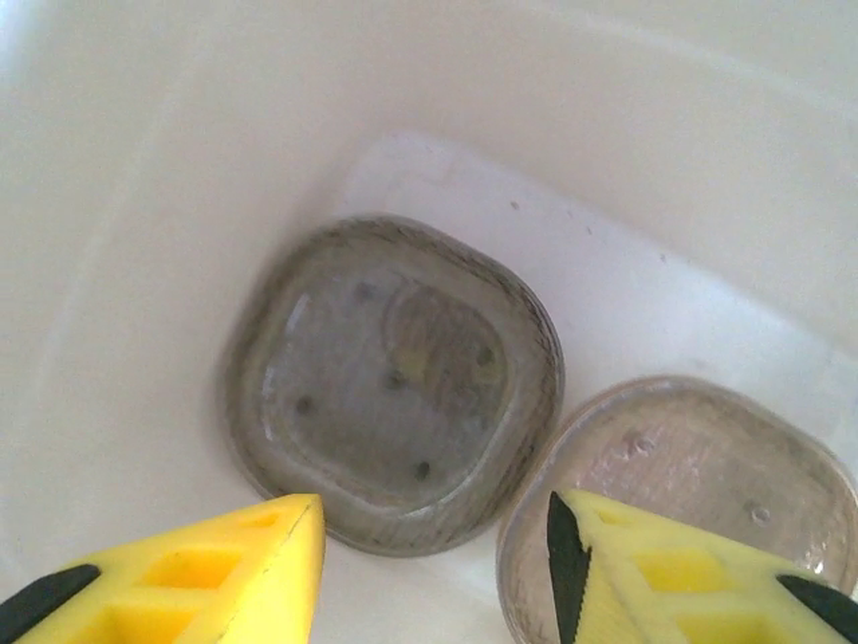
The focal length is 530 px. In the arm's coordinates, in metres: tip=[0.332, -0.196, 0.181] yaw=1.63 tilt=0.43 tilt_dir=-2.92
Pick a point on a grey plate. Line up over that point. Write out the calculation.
Grey plate: pixel (394, 379)
Going straight down, the gripper lands at: (457, 385)
Gap right in the image ≈ -0.032 m
Gap up in the image ≈ 0.003 m
Image right, in the arm's axes = (cos(yaw), sin(yaw)) = (cos(1.63), sin(1.63)) = (-0.059, 0.998)
Image up, in the arm's axes = (-sin(yaw), cos(yaw)) = (-0.998, -0.059)
Move = gap right × image right + gap up × image up = -0.032 × (-0.059, 0.998) + 0.003 × (-0.998, -0.059) = (-0.001, -0.032) m
Goal = tip + move = (0.332, -0.196) + (-0.001, -0.032) = (0.331, -0.228) m
Distance to move = √((-0.001)² + (-0.032)²) = 0.032 m
Already lined up (within 0.02 m)? 0.032 ≥ 0.02, so no
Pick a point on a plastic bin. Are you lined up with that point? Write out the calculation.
Plastic bin: pixel (653, 160)
Going straight down, the gripper lands at: (457, 385)
Gap right in the image ≈ 0.093 m
Gap up in the image ≈ 0.107 m
Image right, in the arm's axes = (cos(yaw), sin(yaw)) = (cos(1.63), sin(1.63)) = (-0.059, 0.998)
Image up, in the arm's axes = (-sin(yaw), cos(yaw)) = (-0.998, -0.059)
Move = gap right × image right + gap up × image up = 0.093 × (-0.059, 0.998) + 0.107 × (-0.998, -0.059) = (-0.112, 0.087) m
Goal = tip + move = (0.332, -0.196) + (-0.112, 0.087) = (0.220, -0.109) m
Distance to move = √((-0.112)² + 0.087²) = 0.142 m
Lined up (within 0.02 m)? 0.142 ≥ 0.02, so no
